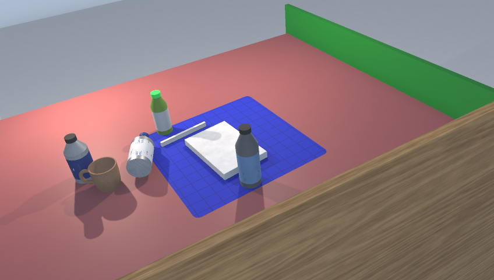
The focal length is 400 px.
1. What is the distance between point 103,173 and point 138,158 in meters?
0.096 m
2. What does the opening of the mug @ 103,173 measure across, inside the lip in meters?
0.068 m
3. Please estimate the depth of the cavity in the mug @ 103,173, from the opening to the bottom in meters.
0.067 m
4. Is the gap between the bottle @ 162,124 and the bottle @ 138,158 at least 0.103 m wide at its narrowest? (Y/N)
N
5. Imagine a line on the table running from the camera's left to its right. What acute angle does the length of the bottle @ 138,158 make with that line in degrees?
84 degrees
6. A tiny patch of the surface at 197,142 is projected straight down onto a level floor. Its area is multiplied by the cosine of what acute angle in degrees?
0 degrees
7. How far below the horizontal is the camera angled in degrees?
36 degrees
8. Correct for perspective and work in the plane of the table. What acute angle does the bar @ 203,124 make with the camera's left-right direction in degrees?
37 degrees
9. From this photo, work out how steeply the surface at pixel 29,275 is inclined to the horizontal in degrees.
0 degrees
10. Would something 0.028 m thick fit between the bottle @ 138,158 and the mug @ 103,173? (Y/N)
N
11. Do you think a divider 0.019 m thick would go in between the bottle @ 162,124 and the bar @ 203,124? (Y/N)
Y
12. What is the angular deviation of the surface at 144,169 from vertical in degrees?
0 degrees
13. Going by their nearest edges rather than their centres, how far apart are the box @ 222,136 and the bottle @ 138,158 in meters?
0.091 m
